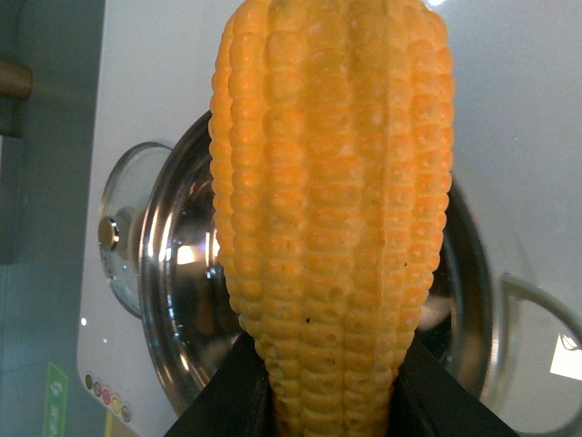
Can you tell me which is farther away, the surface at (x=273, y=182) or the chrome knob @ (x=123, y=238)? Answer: the chrome knob @ (x=123, y=238)
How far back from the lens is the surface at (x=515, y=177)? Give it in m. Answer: 0.253m
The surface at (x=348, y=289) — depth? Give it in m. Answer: 0.063m
